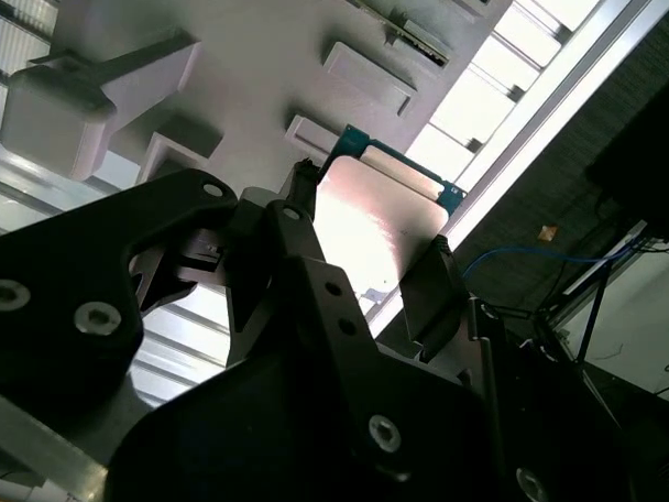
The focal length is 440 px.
Point [571, 183] is at a depth of 118.8 cm.
The cpu located at [382, 215] is at a depth of 14.7 cm.
Point [128, 427] is at a depth of 6.2 cm.
Point [508, 301] is at a depth of 141.3 cm.
Point [457, 119] is at a depth of 28.0 cm.
Point [343, 73] is at a depth of 25.4 cm.
The z-distance from the camera to point [487, 21] is 24.4 cm.
